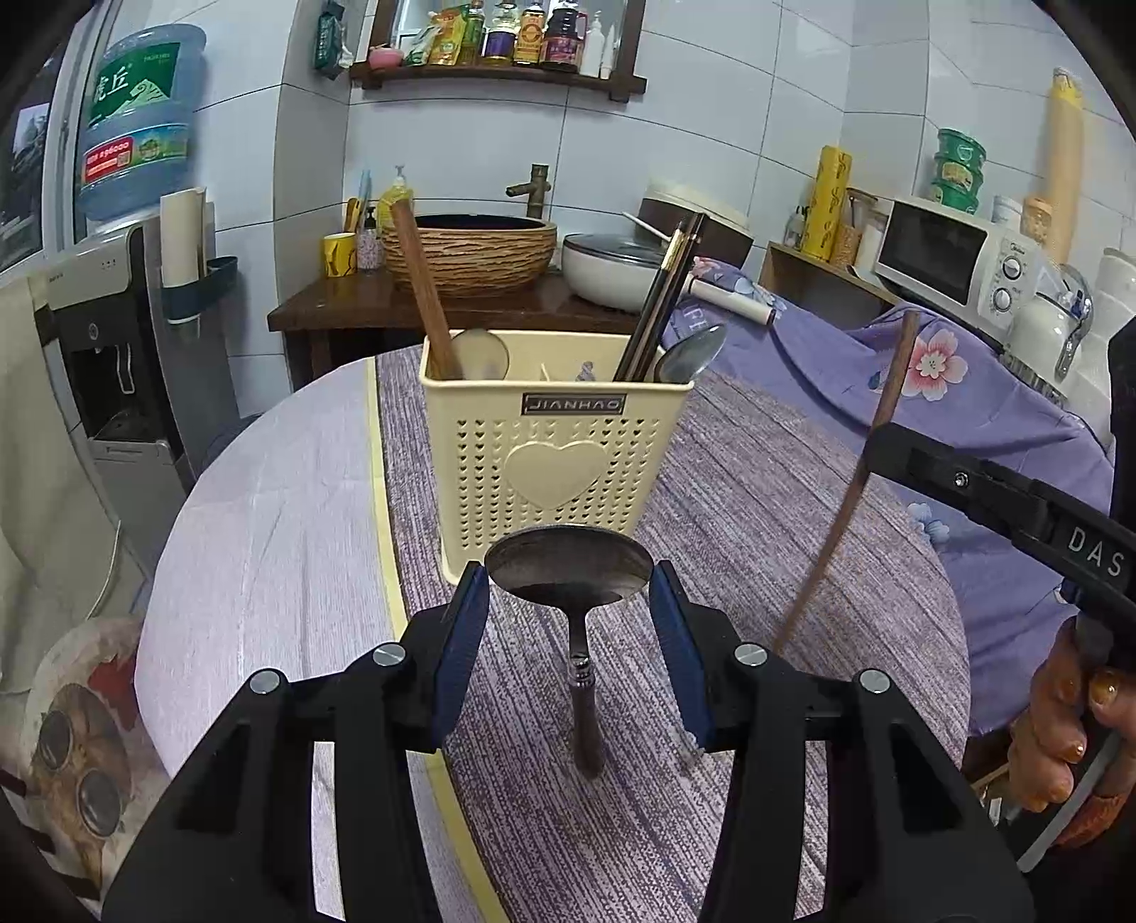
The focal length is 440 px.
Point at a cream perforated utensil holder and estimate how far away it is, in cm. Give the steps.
Pixel: (538, 446)
Endpoints: (433, 462), (672, 433)
Apparent size = sqrt((672 - 433)^2 + (462 - 433)^2) = 241 px
Physical size ≈ 13.3 cm
Depth = focal length * physical size / apparent size = 440 * 13.3 / 241 = 24.3 cm
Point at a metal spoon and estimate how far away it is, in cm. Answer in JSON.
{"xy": [688, 357], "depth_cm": 24.2}
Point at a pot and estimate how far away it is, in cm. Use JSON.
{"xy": [609, 270], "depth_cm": 78.3}
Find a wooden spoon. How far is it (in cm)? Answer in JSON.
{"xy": [444, 366], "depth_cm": 24.2}
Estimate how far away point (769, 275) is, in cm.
123.6
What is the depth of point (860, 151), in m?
0.882
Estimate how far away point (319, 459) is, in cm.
36.9
